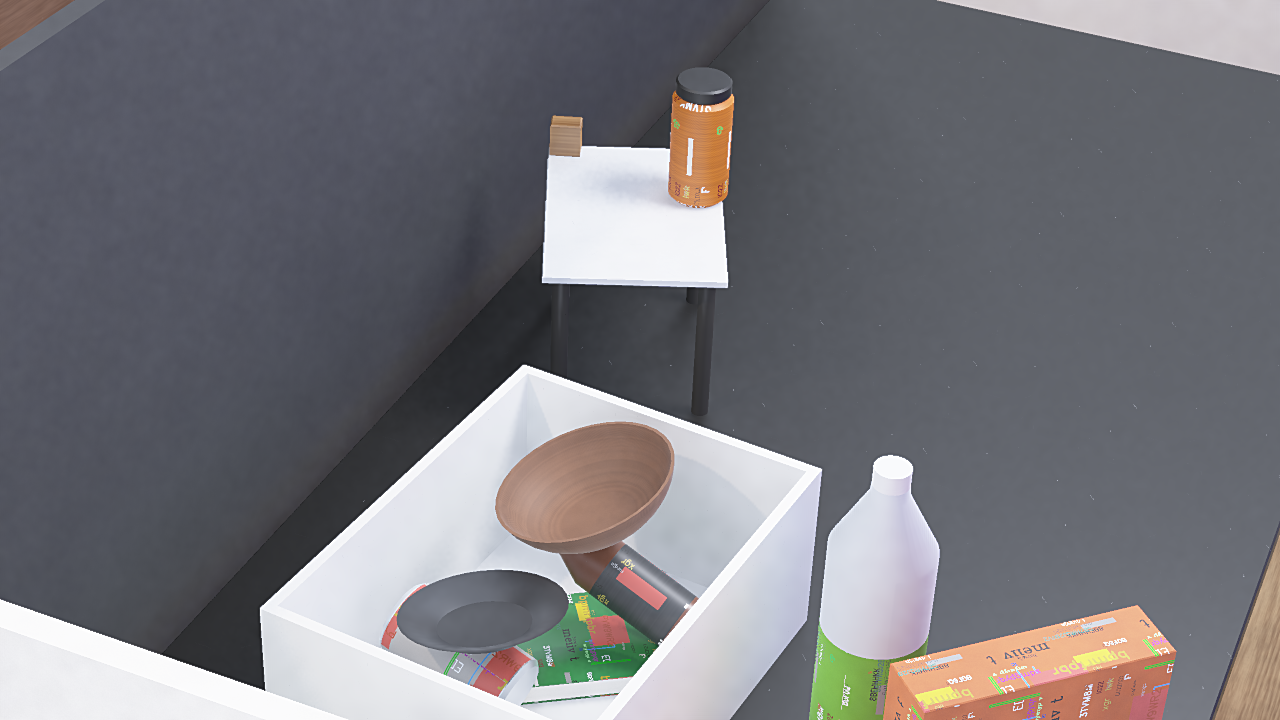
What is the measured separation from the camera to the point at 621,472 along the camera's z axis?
207.8 centimetres

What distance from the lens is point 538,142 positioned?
8.796 feet

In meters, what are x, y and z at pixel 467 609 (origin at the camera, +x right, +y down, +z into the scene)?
(-0.142, 0.205, 1.961)

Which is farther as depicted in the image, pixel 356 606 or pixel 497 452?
pixel 497 452

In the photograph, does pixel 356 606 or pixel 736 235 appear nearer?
pixel 356 606

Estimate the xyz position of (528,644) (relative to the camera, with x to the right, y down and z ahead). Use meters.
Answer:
(-0.097, 0.247, 2.074)

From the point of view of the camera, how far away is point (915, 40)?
122.88 inches

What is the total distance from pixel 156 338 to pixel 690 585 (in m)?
0.534

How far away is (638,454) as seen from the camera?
2071mm

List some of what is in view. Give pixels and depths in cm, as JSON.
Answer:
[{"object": "jar", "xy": [700, 137], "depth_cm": 235.4}, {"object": "bowl", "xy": [587, 487], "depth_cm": 208.3}]

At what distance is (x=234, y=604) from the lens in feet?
7.015

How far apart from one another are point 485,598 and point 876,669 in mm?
331

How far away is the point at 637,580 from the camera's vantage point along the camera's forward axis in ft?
6.697

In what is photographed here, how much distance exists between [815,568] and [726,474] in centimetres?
17.0

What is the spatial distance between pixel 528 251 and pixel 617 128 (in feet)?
0.819

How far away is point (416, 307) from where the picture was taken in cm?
248.8

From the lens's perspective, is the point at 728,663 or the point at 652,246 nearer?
the point at 728,663

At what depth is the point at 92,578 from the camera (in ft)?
6.605
